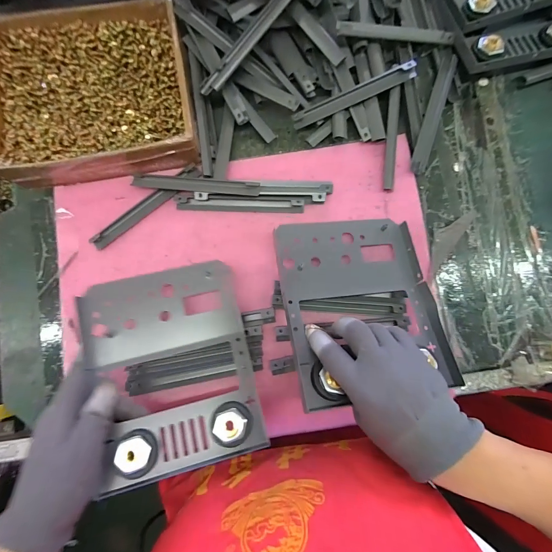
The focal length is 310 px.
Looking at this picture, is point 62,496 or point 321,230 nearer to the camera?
point 62,496

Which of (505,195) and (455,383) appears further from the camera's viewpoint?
(505,195)

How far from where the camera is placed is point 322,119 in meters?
0.364

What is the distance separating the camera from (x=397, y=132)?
1.217ft

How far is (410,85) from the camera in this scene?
368 mm

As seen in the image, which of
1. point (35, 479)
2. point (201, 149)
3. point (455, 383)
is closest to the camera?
point (35, 479)

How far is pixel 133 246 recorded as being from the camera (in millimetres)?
356

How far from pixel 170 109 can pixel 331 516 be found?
1.399 feet

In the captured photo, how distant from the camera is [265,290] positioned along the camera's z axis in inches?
13.79

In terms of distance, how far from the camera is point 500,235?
366 millimetres

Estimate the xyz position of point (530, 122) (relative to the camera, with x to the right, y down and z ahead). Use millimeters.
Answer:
(316, -191, 383)

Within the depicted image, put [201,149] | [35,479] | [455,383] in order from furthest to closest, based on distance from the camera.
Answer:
[201,149] > [455,383] > [35,479]

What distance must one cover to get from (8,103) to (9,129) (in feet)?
0.101

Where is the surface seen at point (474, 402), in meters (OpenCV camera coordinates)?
(0.592, 0.379, 0.921)

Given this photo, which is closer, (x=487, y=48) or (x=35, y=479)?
(x=35, y=479)

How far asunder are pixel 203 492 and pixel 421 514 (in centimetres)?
17.6

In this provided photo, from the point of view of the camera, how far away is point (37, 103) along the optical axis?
35.0 cm

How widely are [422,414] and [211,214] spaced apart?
28.7 cm

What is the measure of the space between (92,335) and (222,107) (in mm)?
293

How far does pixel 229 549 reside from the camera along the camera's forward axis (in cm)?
21.2

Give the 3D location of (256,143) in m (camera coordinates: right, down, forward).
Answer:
(-0.023, -0.161, 0.375)

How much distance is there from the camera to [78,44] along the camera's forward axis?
34.9cm

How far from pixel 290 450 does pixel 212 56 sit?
16.73 inches
